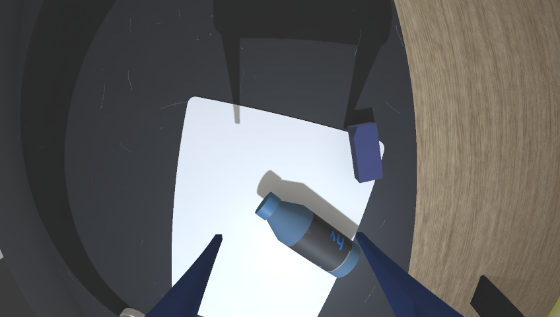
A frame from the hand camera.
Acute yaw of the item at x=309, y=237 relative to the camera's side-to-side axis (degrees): 38
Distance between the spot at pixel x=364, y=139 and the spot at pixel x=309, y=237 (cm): 11.8
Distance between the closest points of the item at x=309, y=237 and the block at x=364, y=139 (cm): 5.8
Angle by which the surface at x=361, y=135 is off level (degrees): 0
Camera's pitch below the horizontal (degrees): 79
